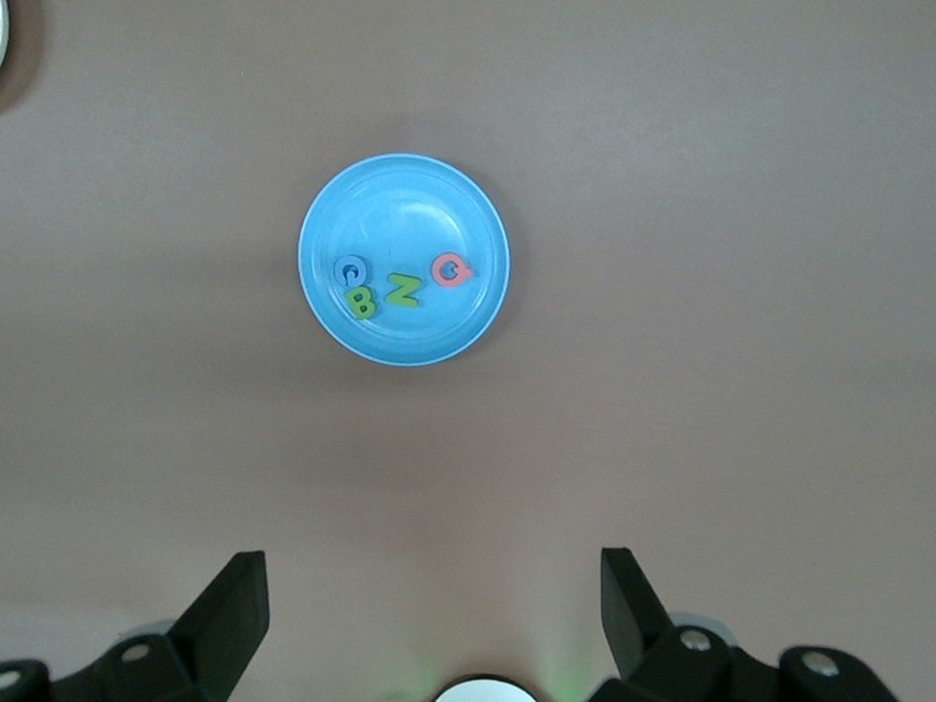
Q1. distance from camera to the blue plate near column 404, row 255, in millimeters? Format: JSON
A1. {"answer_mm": 546}

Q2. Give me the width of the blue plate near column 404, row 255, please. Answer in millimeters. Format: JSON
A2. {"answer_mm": 196}

